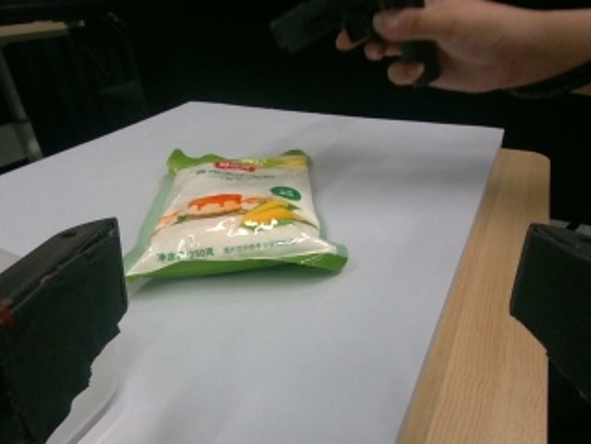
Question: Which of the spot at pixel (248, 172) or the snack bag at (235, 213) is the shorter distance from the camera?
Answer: the snack bag at (235, 213)

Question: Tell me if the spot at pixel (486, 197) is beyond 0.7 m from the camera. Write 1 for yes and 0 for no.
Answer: 0

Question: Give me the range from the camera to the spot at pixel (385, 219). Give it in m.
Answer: 0.338 m

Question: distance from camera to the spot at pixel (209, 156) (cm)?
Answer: 42.5 cm

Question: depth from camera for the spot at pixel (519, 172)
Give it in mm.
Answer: 450 mm

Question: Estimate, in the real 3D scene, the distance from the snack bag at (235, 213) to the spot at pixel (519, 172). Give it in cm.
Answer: 33.7 cm

